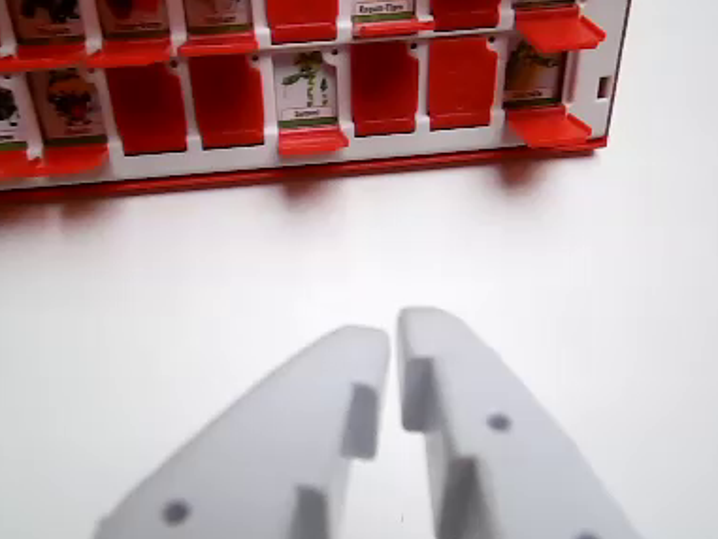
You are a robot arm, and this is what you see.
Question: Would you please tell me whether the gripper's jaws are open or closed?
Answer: The jaws are closed or very nearly closed, with only a narrow gap between the tips.

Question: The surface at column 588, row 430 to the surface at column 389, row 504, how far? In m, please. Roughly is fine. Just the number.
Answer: 0.08

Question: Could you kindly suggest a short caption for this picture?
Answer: A robot gripper waits above a white surface near a red and white board of flip-up picture cards.

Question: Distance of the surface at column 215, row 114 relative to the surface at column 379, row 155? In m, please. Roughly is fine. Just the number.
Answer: 0.07

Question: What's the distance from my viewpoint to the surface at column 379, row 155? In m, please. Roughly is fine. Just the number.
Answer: 0.28

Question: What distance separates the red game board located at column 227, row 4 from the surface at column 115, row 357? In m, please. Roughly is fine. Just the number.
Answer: 0.14

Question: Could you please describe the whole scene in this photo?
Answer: A pale, two-fingered gripper reaches in from the bottom over a plain white surface. Along the top is part of a red and white board with rows of red flaps and small illustrated cards, some of which are showing.

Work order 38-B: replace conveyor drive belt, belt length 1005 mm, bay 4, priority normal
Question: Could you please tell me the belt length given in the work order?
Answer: 1005 mm

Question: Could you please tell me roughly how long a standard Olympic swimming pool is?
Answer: 50 metres

